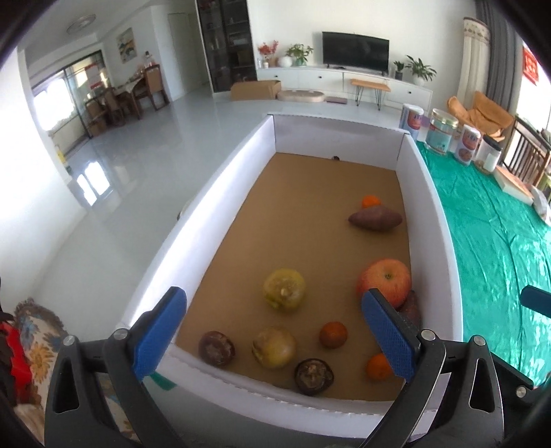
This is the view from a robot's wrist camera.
Measured across, the yellow-green pear comes to 4.4 cm.
Between the sweet potato and the yellow-green pear, the one that lies farther from the camera is the sweet potato.
As the crow flies, the yellow-green pear at pixel (284, 290) to the sweet potato at pixel (375, 219) is 16.4 cm.
The white-walled box has a depth from the camera of 21.3 cm.
